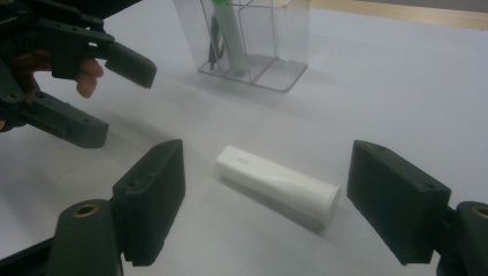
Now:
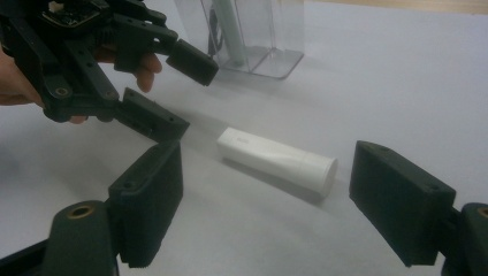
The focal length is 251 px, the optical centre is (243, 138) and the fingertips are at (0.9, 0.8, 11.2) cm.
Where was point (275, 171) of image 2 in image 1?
[276, 196]
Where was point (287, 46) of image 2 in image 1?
[290, 56]
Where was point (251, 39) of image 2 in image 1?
[253, 48]
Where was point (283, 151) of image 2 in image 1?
[285, 175]
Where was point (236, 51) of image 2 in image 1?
[237, 59]
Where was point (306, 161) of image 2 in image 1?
[309, 188]
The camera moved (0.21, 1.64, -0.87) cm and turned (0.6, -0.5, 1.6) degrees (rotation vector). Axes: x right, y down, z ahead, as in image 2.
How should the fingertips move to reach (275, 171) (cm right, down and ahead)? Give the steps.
In image 1: (276, 196)
Lens distortion: small
With the camera's turn undone = (276, 196) rotated by (-0.6, 0.5, -1.6) degrees = (280, 198)
Shift in y = 198 - 171 = 27 px
Pixels from centre = 198 - 138 = 60 px
Depth = (focal length × move down - pixels from centre × move ahead) / shift = (251 × 1.64 - 60 × (-0.87)) / 27 = (411.64 - (-52.2)) / 27 = 463.84 / 27 = 17.2 cm
Right of the camera = (x - centre x) × depth / focal length = (275 - 243) × 17.2 / 251 = 2.2 cm
Down from the camera = (y - centre y) × depth / focal length = (171 - 138) × 17.2 / 251 = 2.3 cm
From the fingertips = (right, down, depth) - fingertips = (2.2, 2.3, 17.2) - (0.9, 0.8, 11.2) = (1.3, 1.5, 6.0) cm
Between the fingers? no
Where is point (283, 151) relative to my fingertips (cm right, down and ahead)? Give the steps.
In image 1: (285, 175)
Lens distortion: small
With the camera's turn undone = (285, 175) rotated by (-0.6, 0.5, -1.6) degrees = (288, 177)
Shift in y = 177 - 151 = 26 px
Pixels from centre = 177 - 138 = 39 px
Depth = (focal length × move down - pixels from centre × move ahead) / shift = (251 × 1.64 - 39 × (-0.87)) / 26 = (411.64 - (-33.93)) / 26 = 445.57 / 26 = 17.1 cm
Right of the camera = (x - centre x) × depth / focal length = (283 - 243) × 17.1 / 251 = 2.7 cm
Down from the camera = (y - centre y) × depth / focal length = (151 - 138) × 17.1 / 251 = 0.9 cm
From the fingertips = (right, down, depth) - fingertips = (2.7, 0.9, 17.1) - (0.9, 0.8, 11.2) = (1.8, 0.1, 5.9) cm
Between the fingers? no
